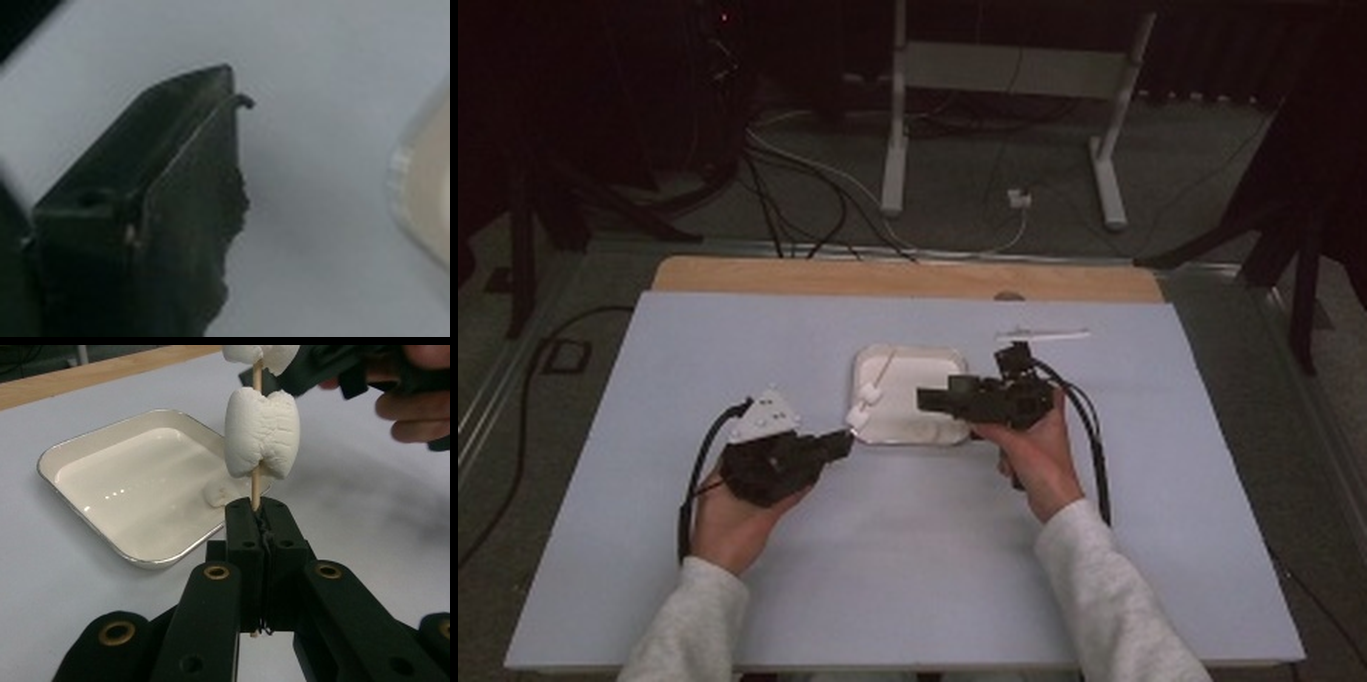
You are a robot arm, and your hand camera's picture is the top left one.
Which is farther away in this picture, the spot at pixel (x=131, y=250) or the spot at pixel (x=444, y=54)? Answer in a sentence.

Of the spot at pixel (x=131, y=250) and the spot at pixel (x=444, y=54), the one sitting further away is the spot at pixel (x=444, y=54).

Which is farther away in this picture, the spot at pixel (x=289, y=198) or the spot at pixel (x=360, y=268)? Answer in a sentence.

Of the spot at pixel (x=289, y=198) and the spot at pixel (x=360, y=268), the one sitting further away is the spot at pixel (x=289, y=198).

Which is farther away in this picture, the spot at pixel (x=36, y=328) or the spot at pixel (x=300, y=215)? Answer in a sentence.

Of the spot at pixel (x=36, y=328) and the spot at pixel (x=300, y=215), the one sitting further away is the spot at pixel (x=300, y=215).

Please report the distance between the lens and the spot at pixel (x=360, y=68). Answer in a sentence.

By my estimate, the spot at pixel (x=360, y=68) is 28.4 centimetres from the camera.

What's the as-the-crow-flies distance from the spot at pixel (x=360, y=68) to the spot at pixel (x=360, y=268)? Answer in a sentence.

The straight-line distance between the spot at pixel (x=360, y=68) and the spot at pixel (x=360, y=268) is 8.3 centimetres.

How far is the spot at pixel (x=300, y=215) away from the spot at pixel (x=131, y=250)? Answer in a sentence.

The real-world distance between the spot at pixel (x=300, y=215) and the spot at pixel (x=131, y=250) is approximately 20.0 centimetres.

